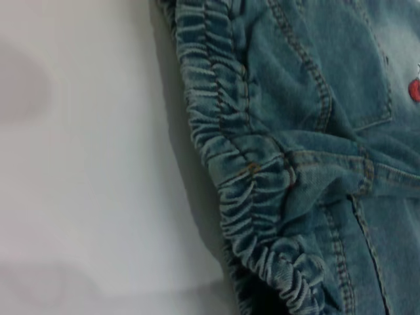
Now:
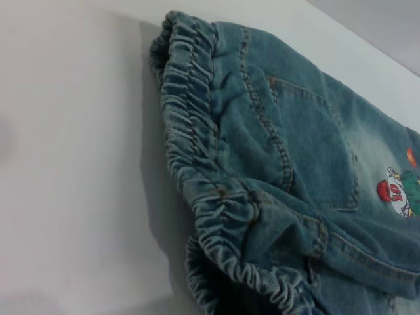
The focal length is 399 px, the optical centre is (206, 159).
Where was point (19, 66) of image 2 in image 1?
out of view
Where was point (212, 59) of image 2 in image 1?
out of view
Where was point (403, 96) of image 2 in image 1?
out of view
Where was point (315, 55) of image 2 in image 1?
out of view
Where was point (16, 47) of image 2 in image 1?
out of view
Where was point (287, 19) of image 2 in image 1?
out of view
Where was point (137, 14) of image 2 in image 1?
out of view
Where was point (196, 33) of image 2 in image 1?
out of view
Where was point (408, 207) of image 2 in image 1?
out of view
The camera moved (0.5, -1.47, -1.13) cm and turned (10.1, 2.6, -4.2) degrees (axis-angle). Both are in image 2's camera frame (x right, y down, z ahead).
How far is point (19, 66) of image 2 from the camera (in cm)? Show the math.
Match in image 1: out of view, so can't triangulate
Depth by eye ~ 21.5 cm
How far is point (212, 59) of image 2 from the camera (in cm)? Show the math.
Match in image 1: out of view, so can't triangulate
Depth by eye ~ 30.3 cm
